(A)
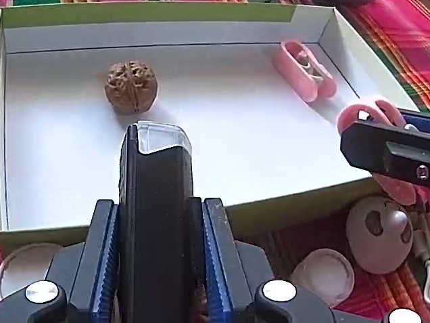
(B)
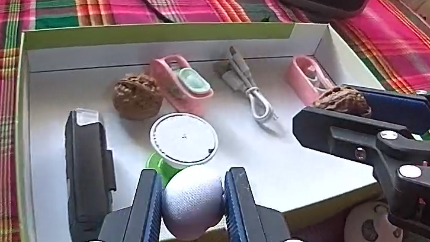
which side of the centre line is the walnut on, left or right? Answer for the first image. Left
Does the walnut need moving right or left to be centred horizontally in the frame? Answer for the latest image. Right
